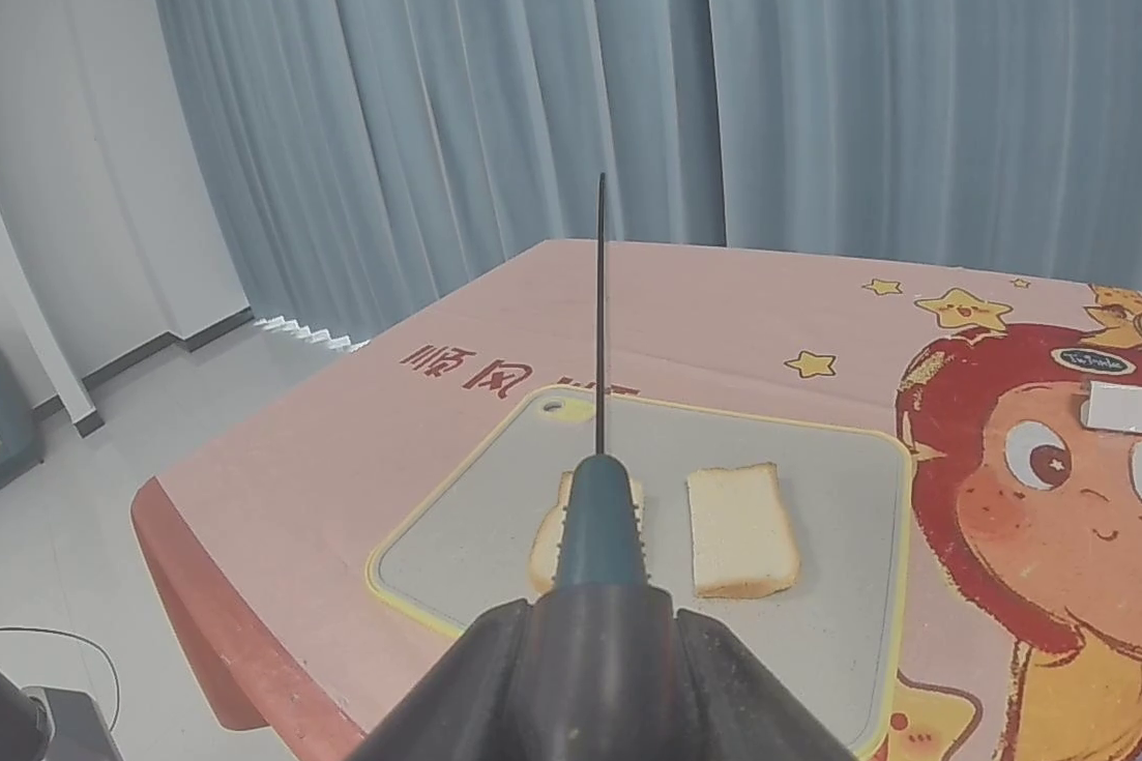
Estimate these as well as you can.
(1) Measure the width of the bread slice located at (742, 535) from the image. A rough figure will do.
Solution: 48 millimeters
